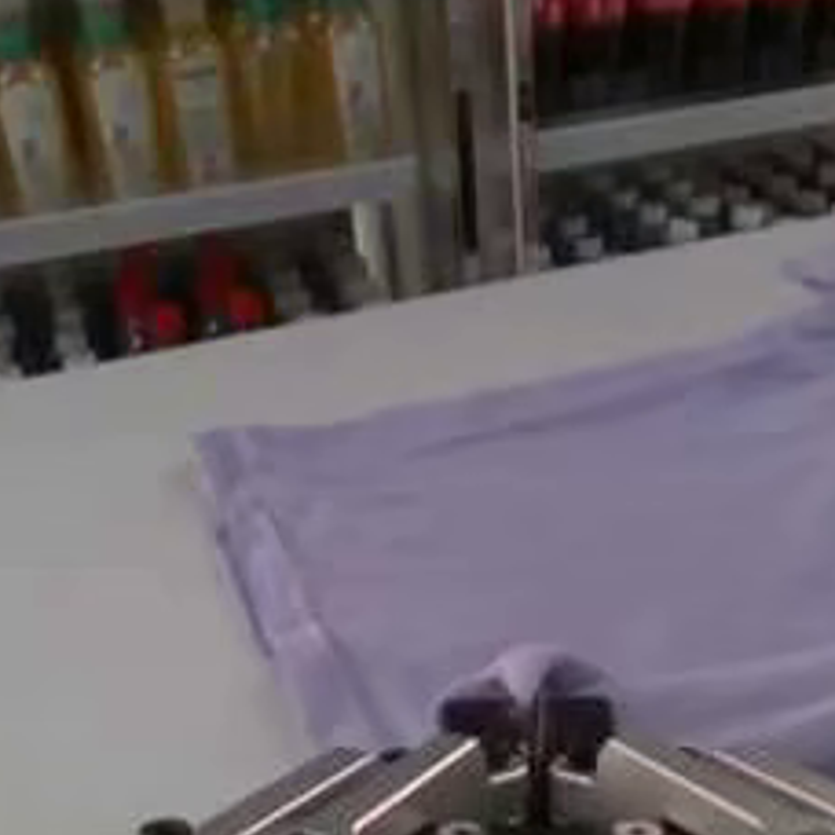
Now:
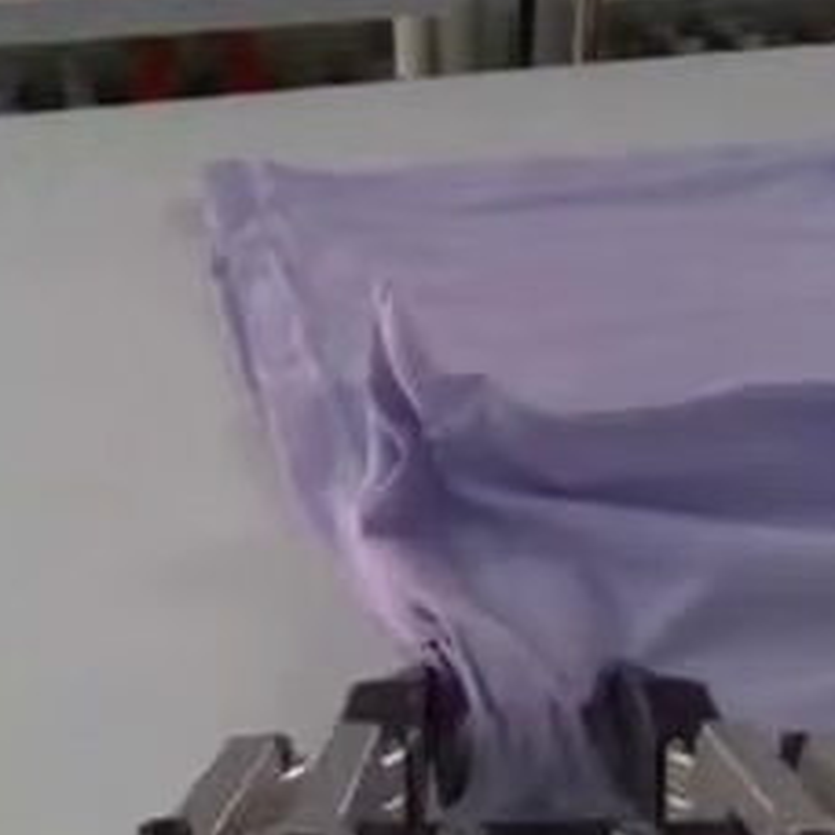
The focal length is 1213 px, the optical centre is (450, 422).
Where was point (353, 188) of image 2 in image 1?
[324, 432]
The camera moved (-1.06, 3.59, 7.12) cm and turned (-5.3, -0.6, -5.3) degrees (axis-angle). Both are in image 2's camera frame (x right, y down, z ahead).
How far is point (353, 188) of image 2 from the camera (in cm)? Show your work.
In image 1: (324, 432)
Lens distortion: small
Corrected for the turn = (324, 432) rotated by (5.3, 0.6, 5.3) degrees = (341, 309)
Parallax in y = 309 − 188 = 121 px
Pixels from centre = 309 − 422 = -113 px
Depth = (focal length × move down − pixels from centre × move ahead) / parallax = (1213 × 3.59 − (-113) × 7.12) / 121 = (4354.67 − (-804.56)) / 121 = 5159.23 / 121 = 42.6 cm
